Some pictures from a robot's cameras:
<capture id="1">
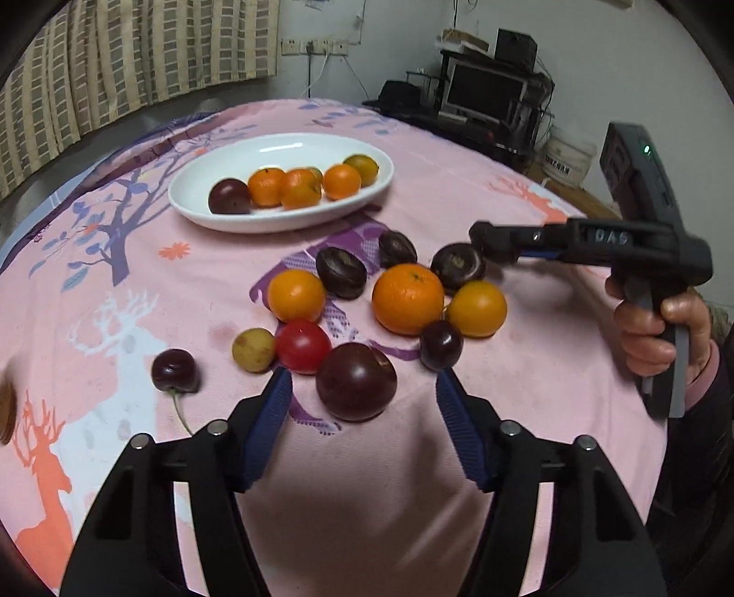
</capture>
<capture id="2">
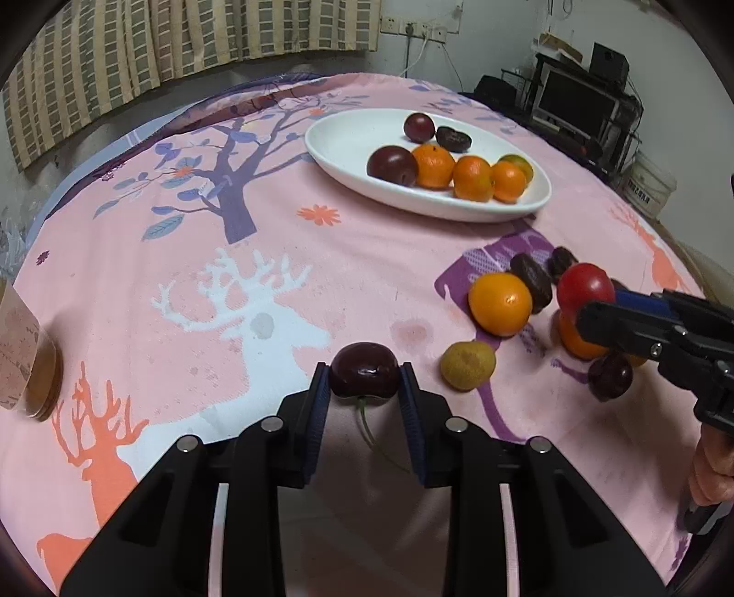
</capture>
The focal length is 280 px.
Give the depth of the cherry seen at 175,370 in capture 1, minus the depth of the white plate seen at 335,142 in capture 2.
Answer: -147 mm
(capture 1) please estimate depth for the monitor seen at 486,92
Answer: 1055 mm
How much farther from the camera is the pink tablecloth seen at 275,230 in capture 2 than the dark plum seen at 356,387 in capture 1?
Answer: 70 mm
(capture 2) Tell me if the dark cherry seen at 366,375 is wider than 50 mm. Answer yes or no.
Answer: no
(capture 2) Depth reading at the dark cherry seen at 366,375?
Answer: 109 mm
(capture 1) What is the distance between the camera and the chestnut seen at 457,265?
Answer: 185 mm
